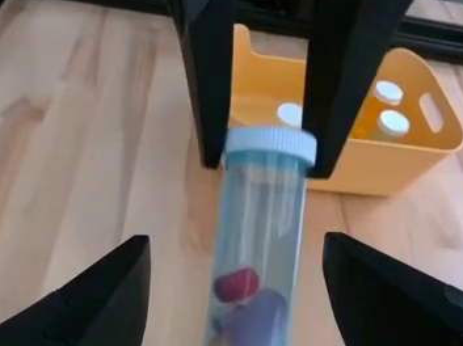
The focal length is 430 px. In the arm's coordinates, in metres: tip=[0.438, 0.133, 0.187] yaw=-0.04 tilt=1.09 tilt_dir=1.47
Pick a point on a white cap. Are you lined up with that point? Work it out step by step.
White cap: at (277, 139)
Going straight down, the gripper lands at: (248, 255)
Gap right in the picture ≈ 0.002 m
Gap up in the picture ≈ 0.015 m
Picture right, in the arm's axes = (cos(yaw), sin(yaw)) = (cos(-0.04), sin(-0.04)) = (0.999, -0.040)
Picture up, in the arm's axes = (-sin(yaw), cos(yaw)) = (0.040, 0.999)
Move = gap right · picture right + gap up · picture up = 0.002 · (0.999, -0.040) + 0.015 · (0.040, 0.999) = (0.003, 0.015) m
Target = tip + move = (0.438, 0.133) + (0.003, 0.015) = (0.441, 0.148) m
Length of the move = √(0.003² + 0.015²) = 0.015 m
Lined up (within 0.02 m)? 0.015 < 0.02, so yes
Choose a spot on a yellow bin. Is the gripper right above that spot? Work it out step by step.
Yellow bin: at (379, 165)
Going straight down, the gripper lands at: (248, 255)
Gap right in the picture ≈ 0.142 m
Gap up in the picture ≈ 0.177 m
Picture right, in the arm's axes = (cos(yaw), sin(yaw)) = (cos(-0.04), sin(-0.04)) = (0.999, -0.040)
Picture up, in the arm's axes = (-sin(yaw), cos(yaw)) = (0.040, 0.999)
Move = gap right · picture right + gap up · picture up = 0.142 · (0.999, -0.040) + 0.177 · (0.040, 0.999) = (0.149, 0.171) m
Target = tip + move = (0.438, 0.133) + (0.149, 0.171) = (0.587, 0.304) m
Length of the move = √(0.149² + 0.171²) = 0.227 m
Lined up (within 0.02 m)? 0.227 ≥ 0.02, so no
